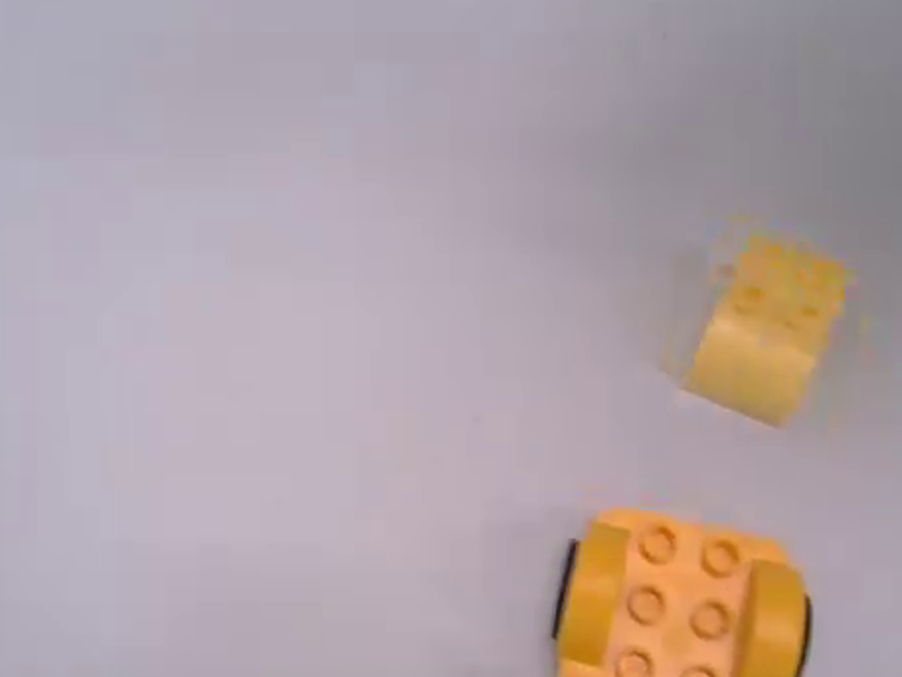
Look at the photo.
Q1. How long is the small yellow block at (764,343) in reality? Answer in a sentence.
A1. That's around 1.9 inches.

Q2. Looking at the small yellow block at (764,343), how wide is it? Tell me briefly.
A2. About 1.2 inches.

